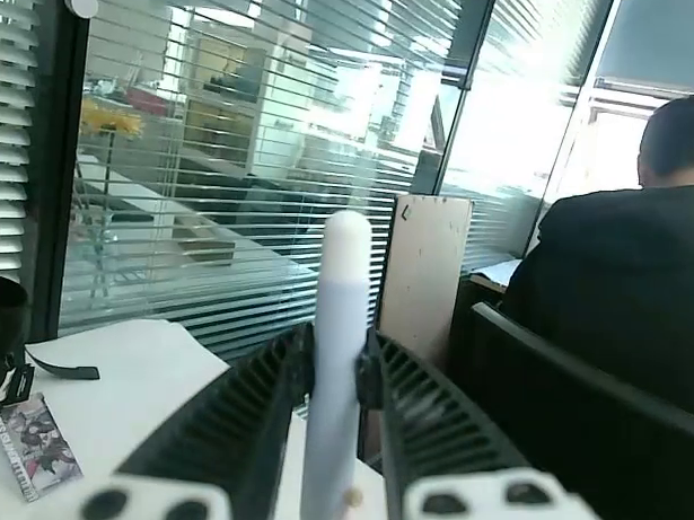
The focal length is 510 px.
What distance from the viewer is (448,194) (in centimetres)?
135.8

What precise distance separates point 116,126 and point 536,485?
2.435 feet

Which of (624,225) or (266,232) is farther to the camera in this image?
(266,232)

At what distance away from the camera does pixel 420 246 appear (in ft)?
4.074

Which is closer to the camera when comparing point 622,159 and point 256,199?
point 256,199

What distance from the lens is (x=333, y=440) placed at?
128 mm

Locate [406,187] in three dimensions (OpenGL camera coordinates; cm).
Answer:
(14.8, 17.9, -125.7)

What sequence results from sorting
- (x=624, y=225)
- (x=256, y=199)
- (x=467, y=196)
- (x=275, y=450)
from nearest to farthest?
(x=275, y=450) < (x=624, y=225) < (x=256, y=199) < (x=467, y=196)

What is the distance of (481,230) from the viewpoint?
1.588 m

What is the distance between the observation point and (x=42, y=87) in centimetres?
60.4

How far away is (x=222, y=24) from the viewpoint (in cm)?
75.9

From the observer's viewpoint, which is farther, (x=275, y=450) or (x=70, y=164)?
(x=70, y=164)

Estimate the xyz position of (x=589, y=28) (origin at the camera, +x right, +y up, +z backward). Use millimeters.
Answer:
(838, 799, -1744)

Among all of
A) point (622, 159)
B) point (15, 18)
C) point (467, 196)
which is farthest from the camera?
point (622, 159)

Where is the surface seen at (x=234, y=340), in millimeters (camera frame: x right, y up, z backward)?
(-219, -156, -994)

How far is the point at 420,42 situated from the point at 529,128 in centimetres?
67.6

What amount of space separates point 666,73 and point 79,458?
191.7 centimetres

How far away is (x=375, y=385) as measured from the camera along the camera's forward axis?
4.64 inches

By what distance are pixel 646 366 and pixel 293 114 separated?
0.682 metres

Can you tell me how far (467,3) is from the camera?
1195 millimetres

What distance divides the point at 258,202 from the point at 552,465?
0.632 m

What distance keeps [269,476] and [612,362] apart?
2.309ft

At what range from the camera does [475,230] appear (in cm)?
155.7
